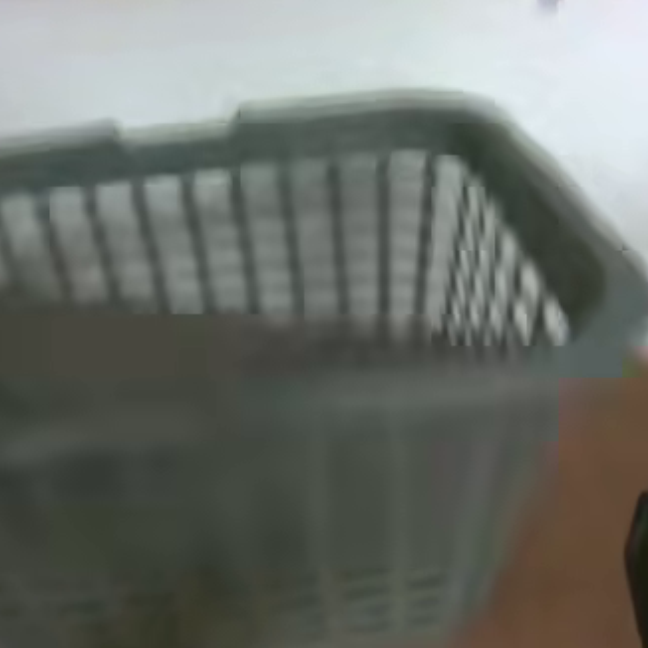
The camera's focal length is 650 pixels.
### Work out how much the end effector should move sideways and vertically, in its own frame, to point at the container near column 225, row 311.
Left: 6.4 centimeters; down: 16.9 centimeters

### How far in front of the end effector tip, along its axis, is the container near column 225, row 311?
Approximately 40.8 centimeters

